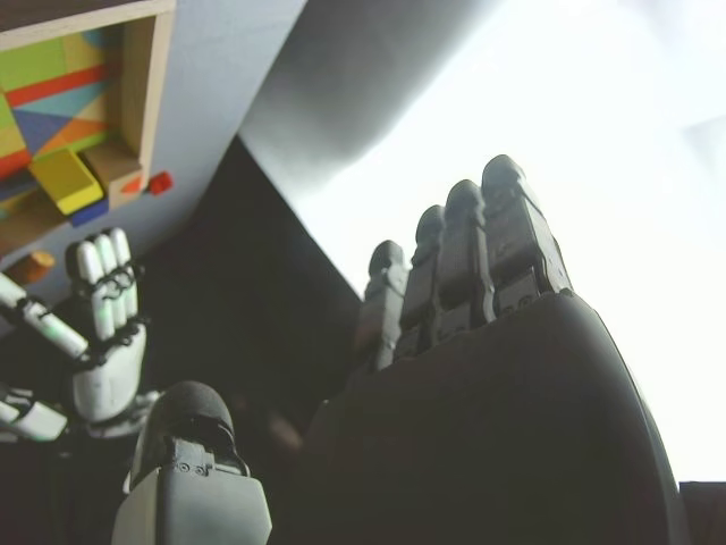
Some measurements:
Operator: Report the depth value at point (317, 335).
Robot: roughly 80.5 centimeters
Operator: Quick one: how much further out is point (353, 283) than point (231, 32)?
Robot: roughly 43.9 centimeters
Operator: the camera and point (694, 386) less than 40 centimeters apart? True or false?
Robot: false
